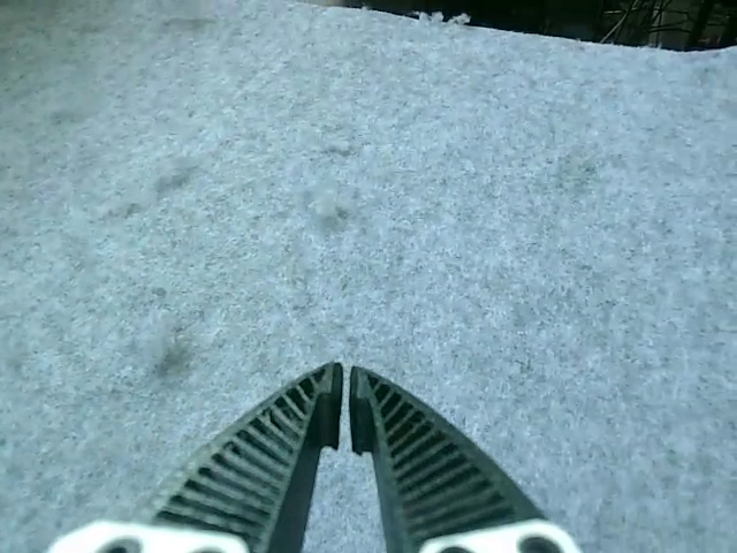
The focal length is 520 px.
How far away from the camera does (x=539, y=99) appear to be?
11.98 inches

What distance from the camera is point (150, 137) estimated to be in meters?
0.301

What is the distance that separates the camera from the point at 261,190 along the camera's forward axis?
0.882ft

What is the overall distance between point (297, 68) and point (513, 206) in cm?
17.7

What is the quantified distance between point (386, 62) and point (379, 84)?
0.081 ft

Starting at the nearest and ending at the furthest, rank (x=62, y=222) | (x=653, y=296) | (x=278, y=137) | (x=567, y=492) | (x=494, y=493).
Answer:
(x=494, y=493) → (x=567, y=492) → (x=653, y=296) → (x=62, y=222) → (x=278, y=137)

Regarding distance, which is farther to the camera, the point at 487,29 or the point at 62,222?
the point at 487,29

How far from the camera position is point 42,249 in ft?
0.824

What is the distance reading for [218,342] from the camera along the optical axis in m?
0.214

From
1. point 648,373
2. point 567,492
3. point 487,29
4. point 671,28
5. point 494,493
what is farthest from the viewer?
point 671,28

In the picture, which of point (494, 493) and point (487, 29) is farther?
point (487, 29)

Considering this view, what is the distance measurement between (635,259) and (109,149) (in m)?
0.282

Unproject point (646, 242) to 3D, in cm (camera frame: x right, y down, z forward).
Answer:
(12.0, -1.6, 23.5)

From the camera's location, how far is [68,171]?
286 mm

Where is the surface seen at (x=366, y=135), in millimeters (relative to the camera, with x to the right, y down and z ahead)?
(-9, -80, 292)

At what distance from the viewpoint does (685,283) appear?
8.67 inches

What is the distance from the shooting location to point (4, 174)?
287mm

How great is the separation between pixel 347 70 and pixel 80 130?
0.540 ft

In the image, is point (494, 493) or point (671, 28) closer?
point (494, 493)

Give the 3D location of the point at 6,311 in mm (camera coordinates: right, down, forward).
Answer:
(-166, 15, 229)

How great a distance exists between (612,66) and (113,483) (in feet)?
1.115

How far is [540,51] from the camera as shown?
33.5 centimetres

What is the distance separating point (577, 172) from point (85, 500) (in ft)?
0.836
